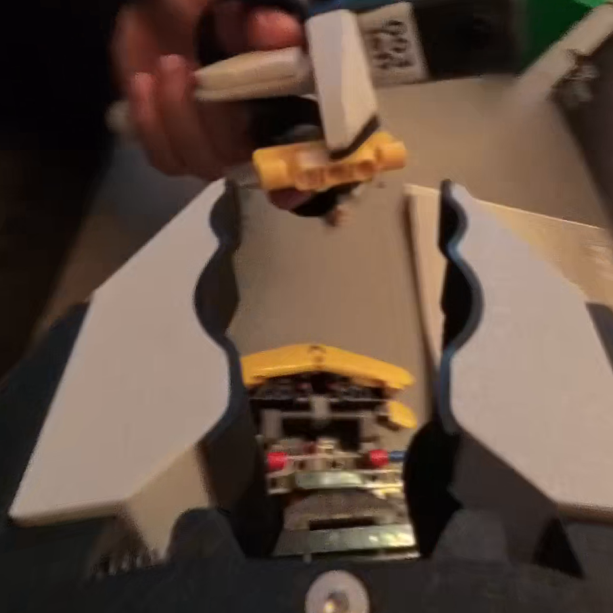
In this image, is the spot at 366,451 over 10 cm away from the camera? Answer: yes
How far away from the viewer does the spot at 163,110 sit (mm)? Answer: Its depth is about 215 mm.
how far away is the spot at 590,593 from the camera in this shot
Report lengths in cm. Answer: It's roughly 5.2 cm from the lens.
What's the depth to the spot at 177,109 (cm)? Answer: Around 21.2 cm.
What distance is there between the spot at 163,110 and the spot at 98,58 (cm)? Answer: Looks like 6.9 cm.
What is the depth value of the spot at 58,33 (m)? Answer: I'd estimate 0.247 m.
